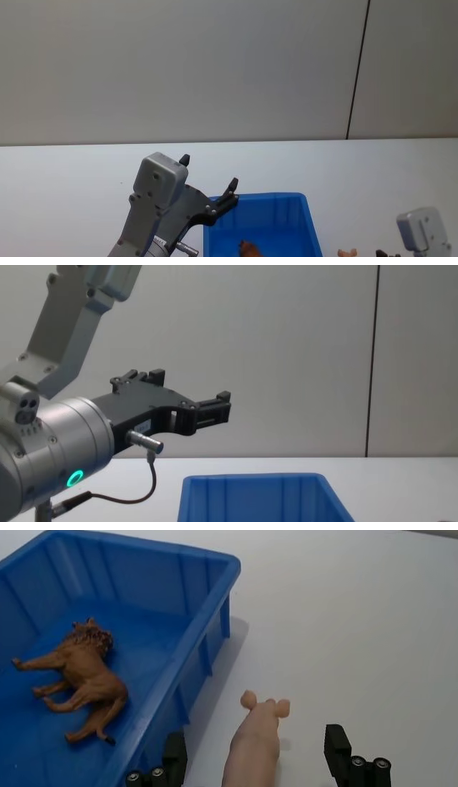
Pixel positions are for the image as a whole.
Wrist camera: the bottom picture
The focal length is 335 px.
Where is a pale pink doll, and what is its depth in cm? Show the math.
Position in the image: (255, 750)
Opposite edges: (230, 752), (278, 765)
Size in the image = sqrt((278 - 230)^2 + (765 - 752)^2) = 50 px
Real size ≈ 2.8 cm
Distance from the camera = focal length * real size / size in the image = 335 * 2.8 / 50 = 18.8 cm
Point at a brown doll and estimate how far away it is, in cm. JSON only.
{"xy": [81, 678], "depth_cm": 24.1}
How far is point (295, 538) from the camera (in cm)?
42.4
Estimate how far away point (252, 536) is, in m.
0.428
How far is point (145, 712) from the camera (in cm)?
16.7
